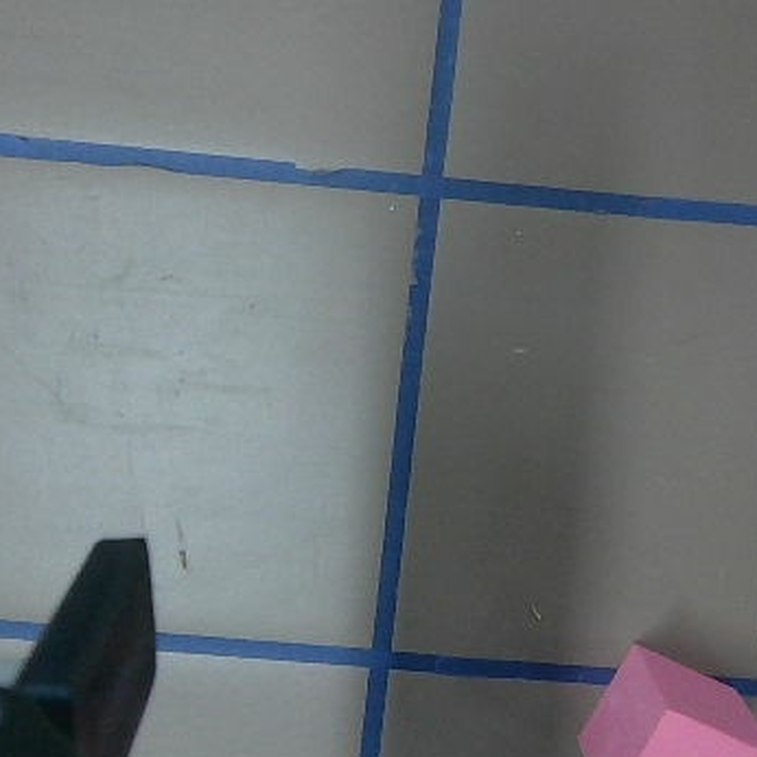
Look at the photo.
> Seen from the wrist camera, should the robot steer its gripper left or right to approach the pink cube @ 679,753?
right
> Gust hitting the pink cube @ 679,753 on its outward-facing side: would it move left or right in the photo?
left
